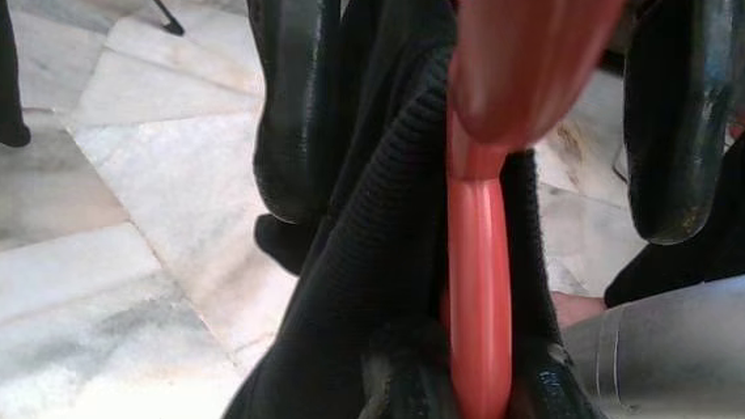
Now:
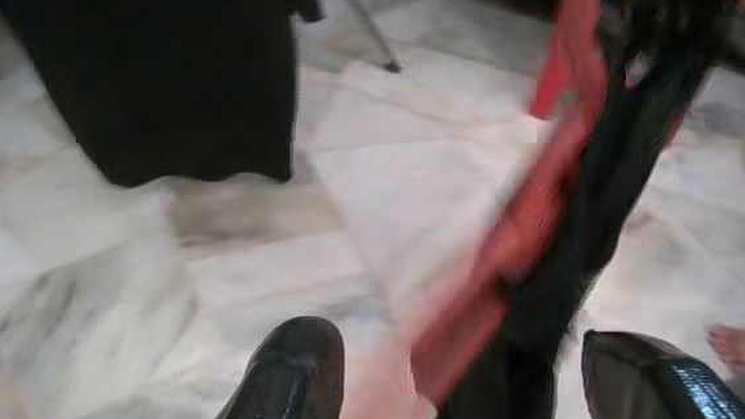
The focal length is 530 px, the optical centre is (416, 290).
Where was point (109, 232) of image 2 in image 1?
out of view
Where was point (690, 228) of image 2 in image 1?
hidden
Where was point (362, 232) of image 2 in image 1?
[150, 224]
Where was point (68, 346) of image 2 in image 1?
out of view
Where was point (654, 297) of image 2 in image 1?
hidden
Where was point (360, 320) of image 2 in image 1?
[159, 326]
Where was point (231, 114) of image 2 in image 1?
out of view
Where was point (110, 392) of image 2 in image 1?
out of view
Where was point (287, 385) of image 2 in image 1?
on the gripper
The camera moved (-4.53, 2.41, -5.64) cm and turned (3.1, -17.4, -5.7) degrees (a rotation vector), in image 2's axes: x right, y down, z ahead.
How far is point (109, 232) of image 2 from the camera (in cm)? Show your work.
Match in image 1: out of view, so can't triangulate
Depth ≈ 102.8 cm
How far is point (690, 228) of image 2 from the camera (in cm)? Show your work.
Match in image 1: hidden, so can't triangulate
Depth ≈ 108.8 cm
